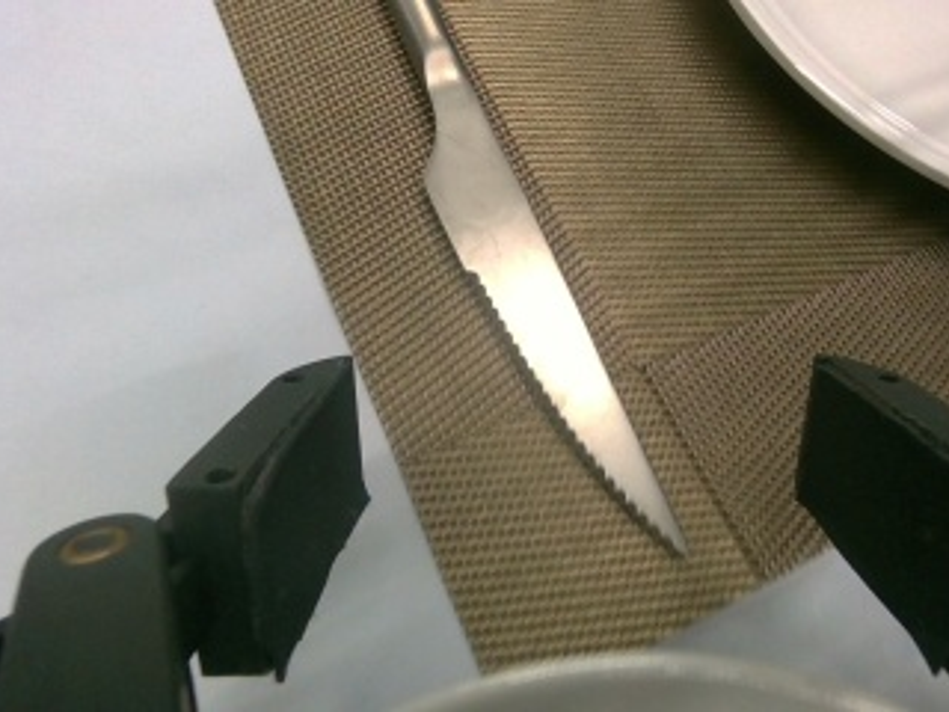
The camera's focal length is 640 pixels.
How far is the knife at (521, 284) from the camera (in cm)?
14.2
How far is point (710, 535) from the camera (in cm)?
12.8
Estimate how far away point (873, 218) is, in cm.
16.4
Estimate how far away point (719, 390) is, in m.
0.14
